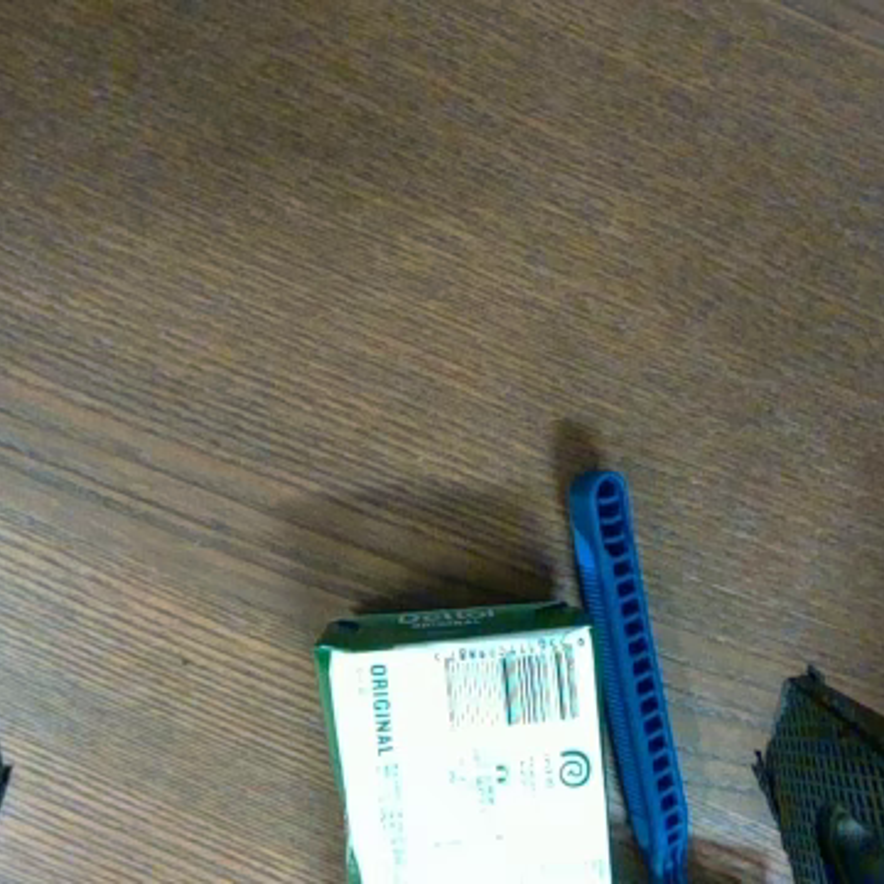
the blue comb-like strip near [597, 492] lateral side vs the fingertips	right
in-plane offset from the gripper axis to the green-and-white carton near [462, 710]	right 1.5cm, down 4.2cm
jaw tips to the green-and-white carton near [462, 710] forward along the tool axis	4.5cm
